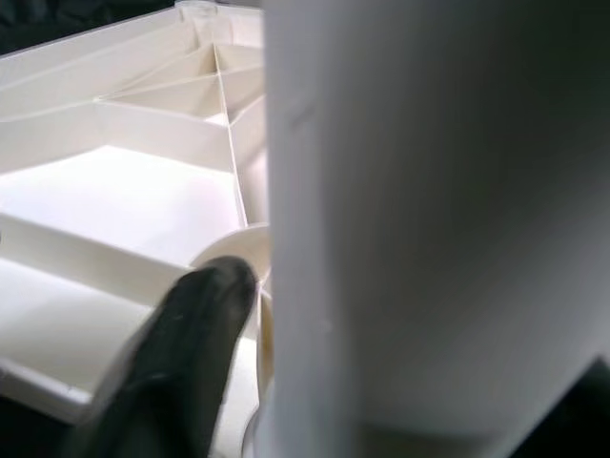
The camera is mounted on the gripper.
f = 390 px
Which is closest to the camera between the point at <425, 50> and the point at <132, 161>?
The point at <425, 50> and the point at <132, 161> differ in depth, and the closer of them is the point at <425, 50>.
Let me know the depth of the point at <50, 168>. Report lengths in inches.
The z-distance from the camera to the point at <50, 168> is 8.9 inches.
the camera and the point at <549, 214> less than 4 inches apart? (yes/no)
Yes
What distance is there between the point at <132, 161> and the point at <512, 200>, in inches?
The vector from the point at <132, 161> to the point at <512, 200> has a length of 8.9 inches.
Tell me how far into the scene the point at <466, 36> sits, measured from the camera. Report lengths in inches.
The estimated depth of the point at <466, 36> from the camera is 3.0 inches.
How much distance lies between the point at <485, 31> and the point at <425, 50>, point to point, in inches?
Taking depth into account, the point at <485, 31> and the point at <425, 50> are 0.5 inches apart.
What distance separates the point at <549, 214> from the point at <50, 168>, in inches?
The actual distance between the point at <549, 214> and the point at <50, 168> is close to 9.9 inches.
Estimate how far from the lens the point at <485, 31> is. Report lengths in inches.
The z-distance from the camera to the point at <485, 31> is 2.9 inches.
